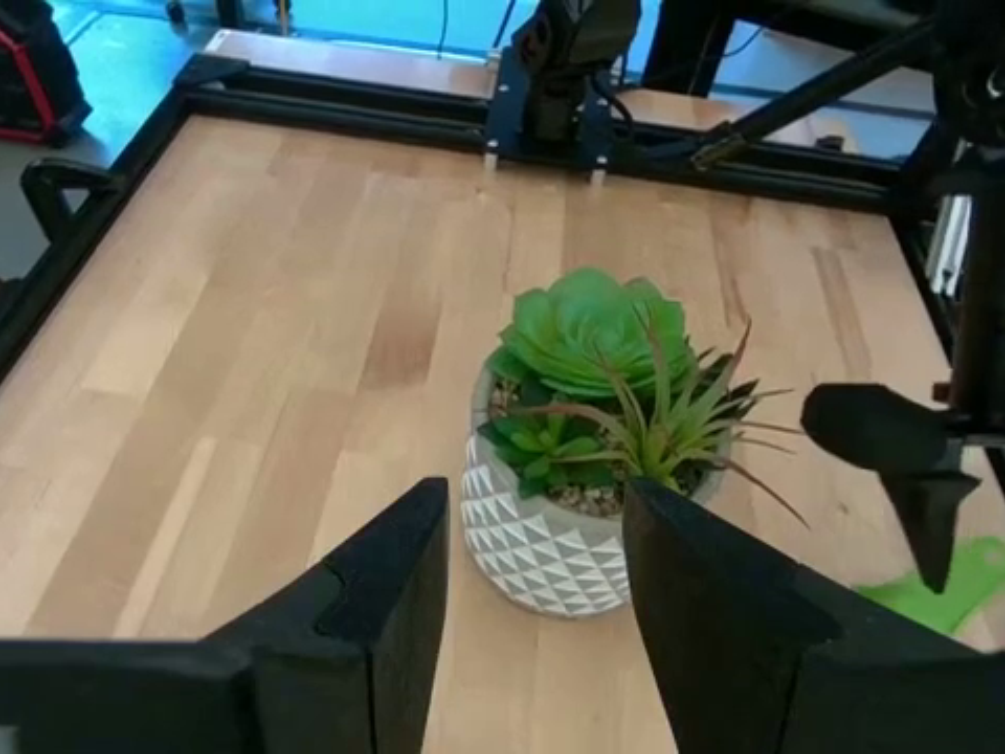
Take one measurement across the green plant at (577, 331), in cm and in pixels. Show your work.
Physical span ≈ 8.6 cm
Opposite edges: (513, 318), (691, 356)
Span in the image = √((691 − 513)² + (356 − 318)²) = 182 px
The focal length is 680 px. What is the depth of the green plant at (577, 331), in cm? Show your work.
Distance from the camera = focal length × physical span / span in the image = 680 × 8.6 / 182 = 32.1 cm
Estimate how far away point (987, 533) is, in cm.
46.4
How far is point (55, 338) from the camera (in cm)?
49.4
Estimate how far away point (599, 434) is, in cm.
30.6
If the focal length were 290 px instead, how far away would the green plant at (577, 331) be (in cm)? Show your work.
Distance from the camera = focal length × physical span / span in the image = 290 × 8.6 / 182 = 13.7 cm
